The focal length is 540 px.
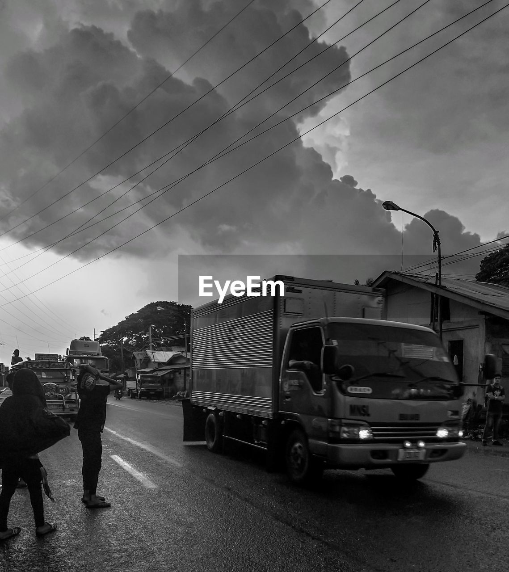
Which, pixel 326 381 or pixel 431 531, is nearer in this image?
pixel 431 531

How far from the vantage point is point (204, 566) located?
4238 mm

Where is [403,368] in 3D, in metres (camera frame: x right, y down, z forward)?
(1.89, 1.05, 6.89)

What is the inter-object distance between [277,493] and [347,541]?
217 centimetres

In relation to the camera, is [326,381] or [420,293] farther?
[420,293]

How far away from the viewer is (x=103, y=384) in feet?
21.8

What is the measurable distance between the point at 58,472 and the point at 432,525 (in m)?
5.89

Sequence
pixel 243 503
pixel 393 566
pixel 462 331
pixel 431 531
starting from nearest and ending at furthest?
pixel 393 566
pixel 431 531
pixel 243 503
pixel 462 331

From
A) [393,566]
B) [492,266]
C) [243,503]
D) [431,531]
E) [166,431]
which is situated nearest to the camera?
[393,566]

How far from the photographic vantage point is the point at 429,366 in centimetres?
709

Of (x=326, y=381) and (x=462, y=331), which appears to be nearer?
(x=326, y=381)

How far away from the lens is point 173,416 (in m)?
23.2

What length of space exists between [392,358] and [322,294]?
201 cm

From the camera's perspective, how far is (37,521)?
16.8 feet

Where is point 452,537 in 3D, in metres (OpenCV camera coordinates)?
(1.82, 2.31, 4.98)

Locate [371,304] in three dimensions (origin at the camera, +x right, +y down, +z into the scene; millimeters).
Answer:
(1982, 315, 9219)

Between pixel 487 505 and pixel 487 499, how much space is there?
351 mm

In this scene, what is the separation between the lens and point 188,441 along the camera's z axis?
488 inches

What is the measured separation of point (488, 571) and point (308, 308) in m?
4.80

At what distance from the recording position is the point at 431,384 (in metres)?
6.85

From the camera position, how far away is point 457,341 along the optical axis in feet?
62.4

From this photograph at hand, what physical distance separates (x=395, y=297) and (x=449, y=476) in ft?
49.8

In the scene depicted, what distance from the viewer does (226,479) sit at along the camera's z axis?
791 centimetres
